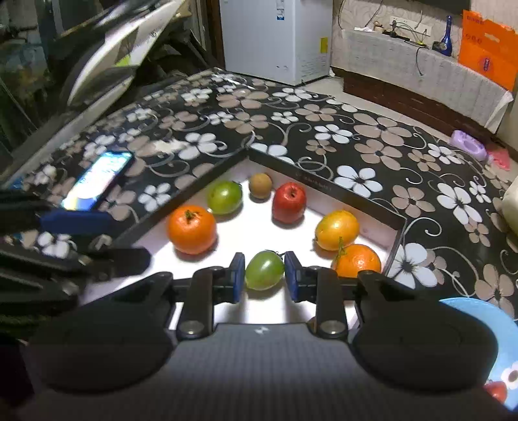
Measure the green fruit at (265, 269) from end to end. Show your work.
Actual size ≈ 2.8 cm
Endpoints: (248, 287), (279, 256)
Size in the image = √((279 − 248)² + (287 − 256)²) = 44 px
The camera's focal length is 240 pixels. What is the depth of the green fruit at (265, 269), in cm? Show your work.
Depth = focal length × actual size / size in the image = 240 × 2.8 / 44 = 15.3 cm
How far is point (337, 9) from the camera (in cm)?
150.7
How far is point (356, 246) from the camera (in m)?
0.163
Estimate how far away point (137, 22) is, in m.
0.713
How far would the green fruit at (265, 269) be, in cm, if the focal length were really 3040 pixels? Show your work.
Depth = focal length × actual size / size in the image = 3040 × 2.8 / 44 = 193.5 cm
